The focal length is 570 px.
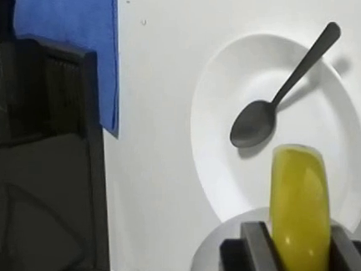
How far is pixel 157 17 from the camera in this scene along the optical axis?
561 millimetres

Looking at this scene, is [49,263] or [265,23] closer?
[265,23]

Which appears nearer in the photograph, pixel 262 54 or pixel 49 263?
pixel 262 54

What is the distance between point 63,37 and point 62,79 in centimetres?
5.3

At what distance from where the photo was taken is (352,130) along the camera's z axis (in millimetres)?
396

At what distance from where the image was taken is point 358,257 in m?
0.144

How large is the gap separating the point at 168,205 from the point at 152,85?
128 mm

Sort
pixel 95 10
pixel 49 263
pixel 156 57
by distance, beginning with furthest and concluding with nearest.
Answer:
pixel 49 263, pixel 95 10, pixel 156 57

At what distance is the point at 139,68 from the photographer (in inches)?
23.75

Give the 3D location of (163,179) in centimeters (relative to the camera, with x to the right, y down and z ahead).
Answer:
(-1.7, 4.7, 60.7)

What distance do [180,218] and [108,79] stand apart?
0.178 metres

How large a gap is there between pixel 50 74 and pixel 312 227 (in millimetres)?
606

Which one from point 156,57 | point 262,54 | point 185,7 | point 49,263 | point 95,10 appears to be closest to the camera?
point 262,54

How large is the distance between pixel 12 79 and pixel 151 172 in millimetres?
219

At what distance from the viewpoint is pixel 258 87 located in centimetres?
46.8

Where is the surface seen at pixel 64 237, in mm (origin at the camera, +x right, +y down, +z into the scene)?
(-141, 124, 689)

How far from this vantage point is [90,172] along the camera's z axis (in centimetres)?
69.2

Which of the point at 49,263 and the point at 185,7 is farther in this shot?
the point at 49,263

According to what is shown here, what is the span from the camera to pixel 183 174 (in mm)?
578

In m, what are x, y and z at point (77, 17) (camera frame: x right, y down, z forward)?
(-0.118, -0.134, 0.673)

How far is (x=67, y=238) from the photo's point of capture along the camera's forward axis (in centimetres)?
69.2

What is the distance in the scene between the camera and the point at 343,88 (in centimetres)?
38.8
